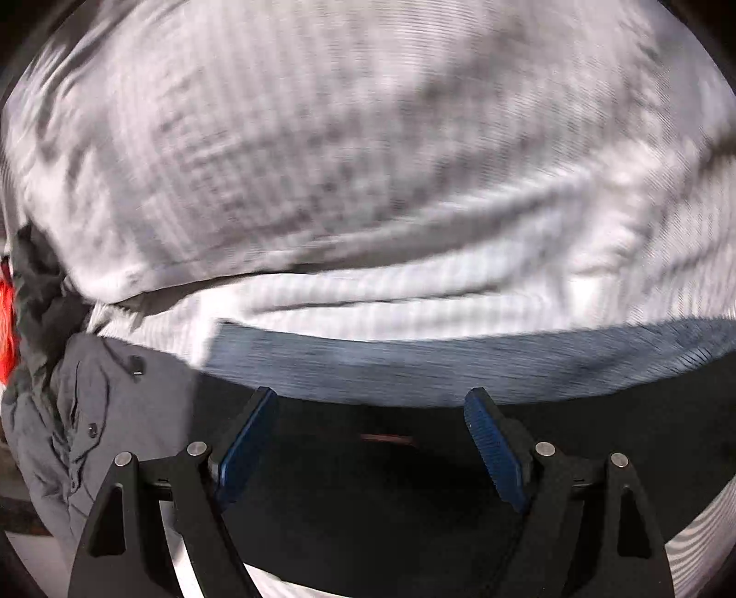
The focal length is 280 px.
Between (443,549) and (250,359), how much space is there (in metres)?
0.20

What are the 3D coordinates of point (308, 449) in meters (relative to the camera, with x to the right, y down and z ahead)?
(-0.039, 0.095, 0.176)

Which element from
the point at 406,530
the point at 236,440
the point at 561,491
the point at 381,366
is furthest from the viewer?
the point at 381,366

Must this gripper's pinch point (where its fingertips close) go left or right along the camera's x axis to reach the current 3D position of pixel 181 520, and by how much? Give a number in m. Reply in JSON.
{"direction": "left", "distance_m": 0.041}

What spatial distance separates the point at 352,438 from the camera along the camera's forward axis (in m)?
0.17

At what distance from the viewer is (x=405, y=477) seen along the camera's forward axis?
0.15 m

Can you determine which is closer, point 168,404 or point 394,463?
point 394,463

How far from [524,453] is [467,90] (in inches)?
6.33

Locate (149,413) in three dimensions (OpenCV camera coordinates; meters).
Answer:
(-0.233, 0.111, 0.225)

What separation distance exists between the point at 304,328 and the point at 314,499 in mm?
131

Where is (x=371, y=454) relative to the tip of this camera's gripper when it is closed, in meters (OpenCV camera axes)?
(0.005, 0.058, 0.037)

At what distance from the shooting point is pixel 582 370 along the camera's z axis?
0.15 metres

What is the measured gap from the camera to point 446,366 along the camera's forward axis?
7.38 inches

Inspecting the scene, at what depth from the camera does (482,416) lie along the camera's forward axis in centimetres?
9.0

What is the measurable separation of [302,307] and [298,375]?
5.6 centimetres

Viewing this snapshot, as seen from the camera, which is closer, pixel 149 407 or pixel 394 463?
pixel 394 463

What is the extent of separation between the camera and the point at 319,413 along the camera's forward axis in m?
0.19

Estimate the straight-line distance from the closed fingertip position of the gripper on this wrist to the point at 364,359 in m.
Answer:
0.07

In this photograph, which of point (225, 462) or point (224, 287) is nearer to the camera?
point (225, 462)

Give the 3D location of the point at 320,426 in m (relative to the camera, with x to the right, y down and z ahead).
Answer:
(-0.031, 0.080, 0.183)

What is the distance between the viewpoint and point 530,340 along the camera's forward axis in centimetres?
17.9

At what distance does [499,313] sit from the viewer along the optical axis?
0.645 feet

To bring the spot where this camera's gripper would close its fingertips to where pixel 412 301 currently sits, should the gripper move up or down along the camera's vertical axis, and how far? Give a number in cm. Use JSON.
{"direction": "up", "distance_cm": 4.2}

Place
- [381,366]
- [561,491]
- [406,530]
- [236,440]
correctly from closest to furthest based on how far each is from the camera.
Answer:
[561,491] → [236,440] → [406,530] → [381,366]

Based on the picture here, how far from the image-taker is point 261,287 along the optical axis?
0.23 metres

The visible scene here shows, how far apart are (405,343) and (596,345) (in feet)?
0.49

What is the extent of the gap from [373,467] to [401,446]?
0.02 metres
